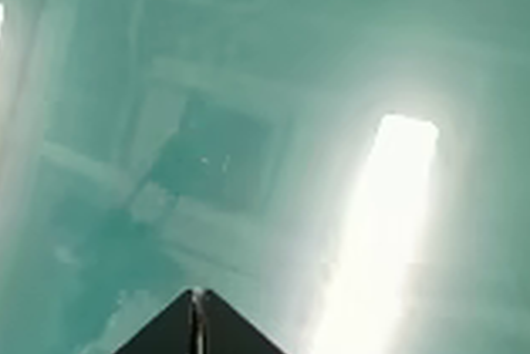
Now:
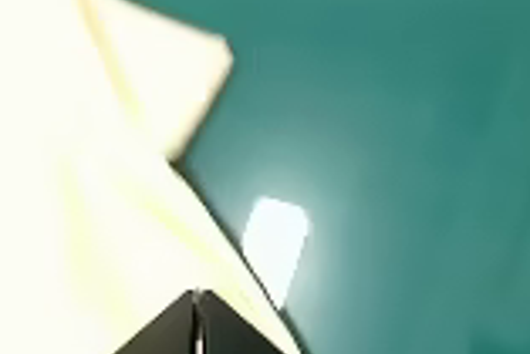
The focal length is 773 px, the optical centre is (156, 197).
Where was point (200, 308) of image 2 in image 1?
on the gripper
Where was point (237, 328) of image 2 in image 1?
on the gripper
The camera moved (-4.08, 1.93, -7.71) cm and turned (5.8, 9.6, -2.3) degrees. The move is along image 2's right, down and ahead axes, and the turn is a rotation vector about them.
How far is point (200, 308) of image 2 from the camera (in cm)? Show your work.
In image 1: it moves with the camera, so can't triangulate
Depth ≈ 15.7 cm
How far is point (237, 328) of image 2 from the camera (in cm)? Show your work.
In image 1: it moves with the camera, so can't triangulate
Depth ≈ 14.5 cm
